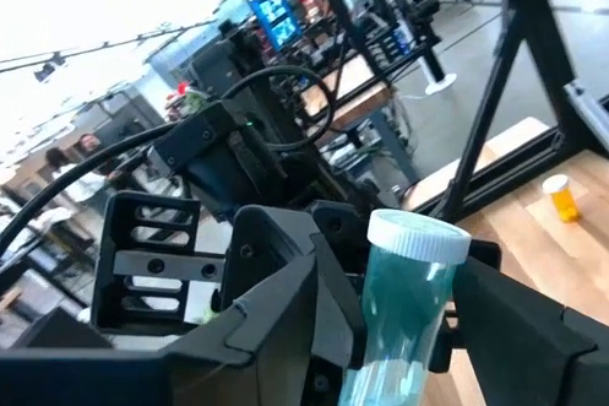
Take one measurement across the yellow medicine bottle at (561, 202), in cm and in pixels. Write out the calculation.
Real span ≈ 6.3 cm
Edges: (553, 175), (567, 221)
Span in pixels = sqrt((567 - 553)^2 + (221 - 175)^2) = 48 px
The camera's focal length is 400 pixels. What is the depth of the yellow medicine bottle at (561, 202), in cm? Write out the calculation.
Depth = focal length * real span / span in pixels = 400 * 6.3 / 48 = 52.5 cm
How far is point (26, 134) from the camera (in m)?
4.600
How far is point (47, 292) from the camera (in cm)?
363.6
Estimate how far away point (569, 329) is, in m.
0.066
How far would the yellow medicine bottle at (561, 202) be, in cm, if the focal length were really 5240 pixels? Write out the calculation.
Depth = focal length * real span / span in pixels = 5240 * 6.3 / 48 = 687.8 cm
